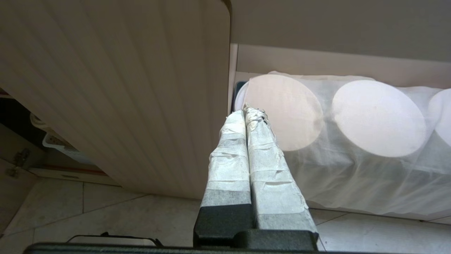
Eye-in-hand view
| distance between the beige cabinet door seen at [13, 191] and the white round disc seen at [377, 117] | 126.9cm |
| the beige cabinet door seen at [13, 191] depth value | 85.5cm |
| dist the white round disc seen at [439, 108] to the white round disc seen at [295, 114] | 40.4cm |
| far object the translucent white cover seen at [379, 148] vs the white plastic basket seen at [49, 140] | the white plastic basket |
